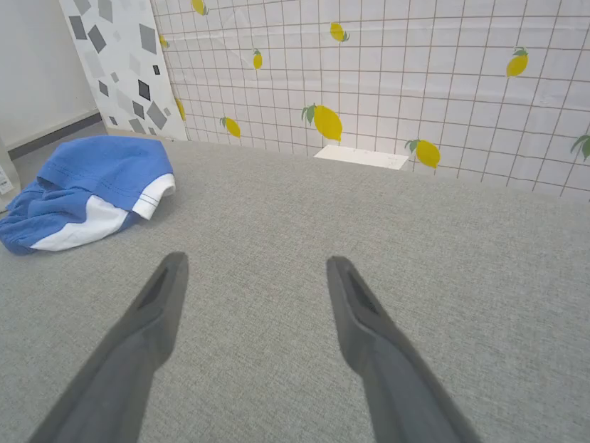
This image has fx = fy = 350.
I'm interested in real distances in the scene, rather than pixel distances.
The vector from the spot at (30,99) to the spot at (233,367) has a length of 200.0cm.
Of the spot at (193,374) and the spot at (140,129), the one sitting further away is the spot at (140,129).
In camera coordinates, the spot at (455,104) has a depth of 78.5cm.
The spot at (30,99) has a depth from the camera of 157.3cm.
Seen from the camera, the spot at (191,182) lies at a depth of 39.5cm.
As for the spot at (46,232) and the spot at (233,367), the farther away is the spot at (46,232).
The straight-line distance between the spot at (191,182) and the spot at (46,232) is 15.8cm.
